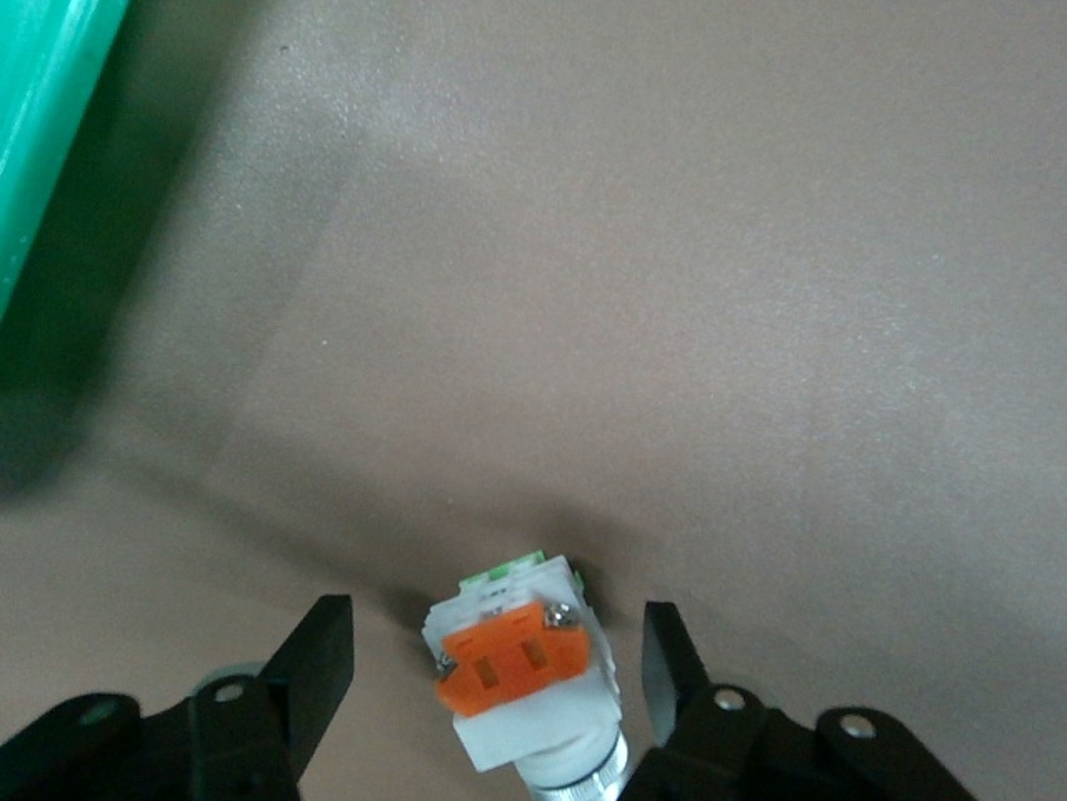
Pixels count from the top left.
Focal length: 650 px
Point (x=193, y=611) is 0.0 inches above the table.
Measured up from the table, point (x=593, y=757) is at 1.1 inches.
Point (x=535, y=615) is 1.0 inches above the table.
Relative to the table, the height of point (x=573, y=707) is 1.2 inches.
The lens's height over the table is 6.1 inches.
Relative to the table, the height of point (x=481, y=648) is 1.1 inches.
